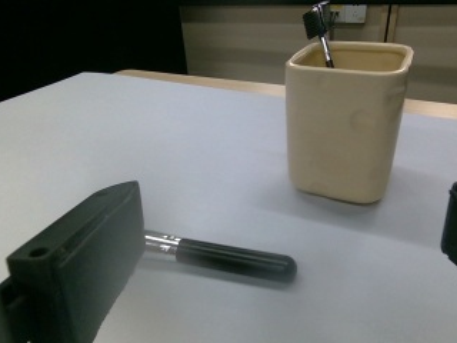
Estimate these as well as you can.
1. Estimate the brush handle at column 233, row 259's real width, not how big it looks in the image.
0.6 inches.
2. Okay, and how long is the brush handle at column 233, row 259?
3.1 inches.
